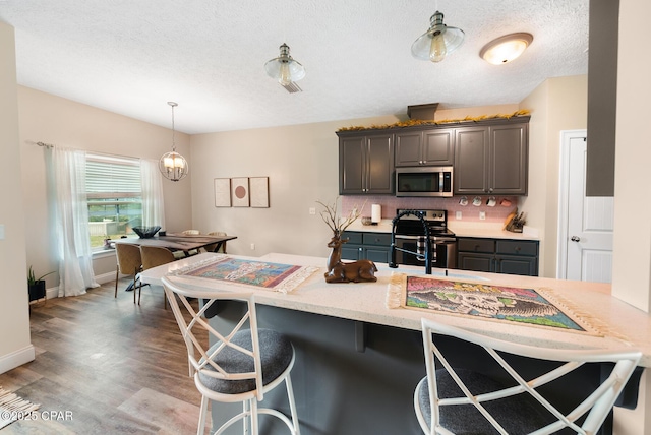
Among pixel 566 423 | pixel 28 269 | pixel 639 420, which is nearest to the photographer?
pixel 566 423

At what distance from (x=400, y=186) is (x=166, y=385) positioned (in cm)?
328

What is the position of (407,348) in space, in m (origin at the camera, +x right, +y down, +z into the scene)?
(0.35, 0.55, 1.08)

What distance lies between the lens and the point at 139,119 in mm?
4320

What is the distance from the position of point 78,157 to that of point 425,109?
489cm

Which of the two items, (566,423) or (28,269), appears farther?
(28,269)

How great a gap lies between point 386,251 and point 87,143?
455 cm

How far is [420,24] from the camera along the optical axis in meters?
1.95

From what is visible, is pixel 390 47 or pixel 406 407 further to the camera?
pixel 390 47

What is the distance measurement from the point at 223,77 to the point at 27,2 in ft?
4.58

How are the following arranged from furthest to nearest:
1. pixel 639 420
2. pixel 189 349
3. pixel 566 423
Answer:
pixel 189 349
pixel 639 420
pixel 566 423

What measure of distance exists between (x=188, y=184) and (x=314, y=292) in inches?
206

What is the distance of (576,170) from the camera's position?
8.68ft

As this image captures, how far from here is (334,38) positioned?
6.90 feet

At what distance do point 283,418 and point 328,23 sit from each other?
8.34 ft

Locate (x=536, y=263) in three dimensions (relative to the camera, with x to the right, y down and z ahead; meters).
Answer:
(2.36, 0.52, 2.85)

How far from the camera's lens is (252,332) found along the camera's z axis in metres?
0.90

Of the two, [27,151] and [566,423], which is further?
[27,151]

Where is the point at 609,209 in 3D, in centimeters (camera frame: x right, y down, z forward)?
(285, -8, 256)

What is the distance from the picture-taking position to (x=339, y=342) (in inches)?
46.7

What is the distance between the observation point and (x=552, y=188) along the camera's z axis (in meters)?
2.72

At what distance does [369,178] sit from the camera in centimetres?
380

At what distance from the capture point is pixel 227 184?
5082mm
